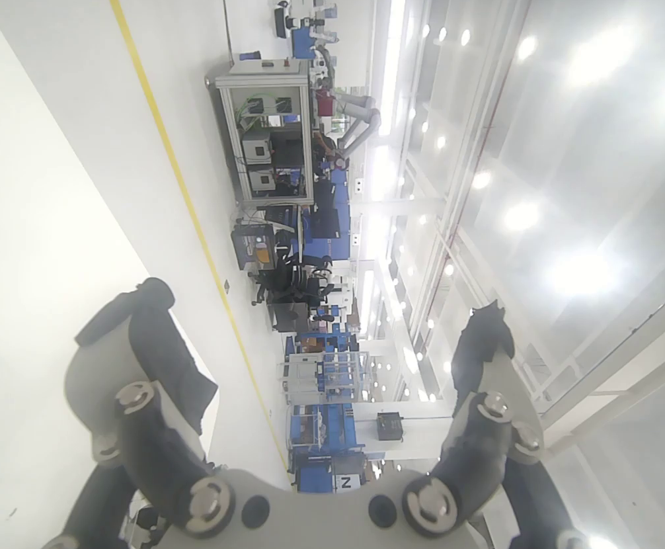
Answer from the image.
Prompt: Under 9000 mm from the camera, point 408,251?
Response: yes

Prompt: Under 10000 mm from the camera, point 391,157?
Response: yes

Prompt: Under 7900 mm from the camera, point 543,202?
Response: yes

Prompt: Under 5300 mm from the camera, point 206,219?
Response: yes

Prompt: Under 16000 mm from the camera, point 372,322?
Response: yes

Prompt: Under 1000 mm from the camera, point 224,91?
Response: no

